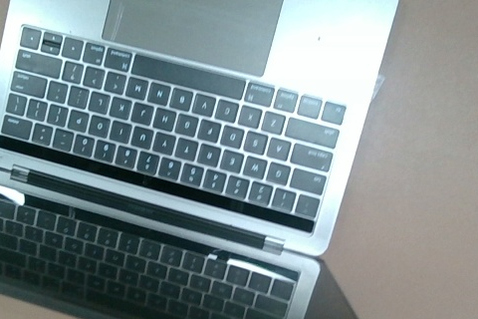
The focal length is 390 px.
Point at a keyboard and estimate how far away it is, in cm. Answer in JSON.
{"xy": [239, 145], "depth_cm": 30.5}
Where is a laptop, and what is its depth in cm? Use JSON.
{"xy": [201, 93], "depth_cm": 30.5}
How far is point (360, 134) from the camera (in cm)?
30.3
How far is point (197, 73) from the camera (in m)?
0.304
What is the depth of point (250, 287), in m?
0.185
